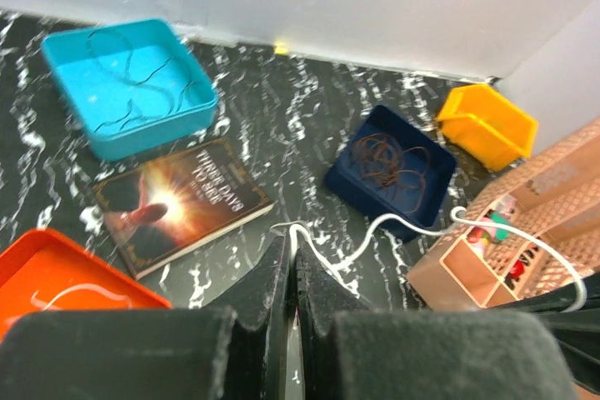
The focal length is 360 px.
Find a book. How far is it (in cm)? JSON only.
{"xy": [172, 203], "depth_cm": 49.2}
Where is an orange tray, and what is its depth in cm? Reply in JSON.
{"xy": [45, 275], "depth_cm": 41.5}
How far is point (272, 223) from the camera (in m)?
0.541
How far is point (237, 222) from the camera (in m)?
0.501
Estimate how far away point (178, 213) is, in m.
0.488
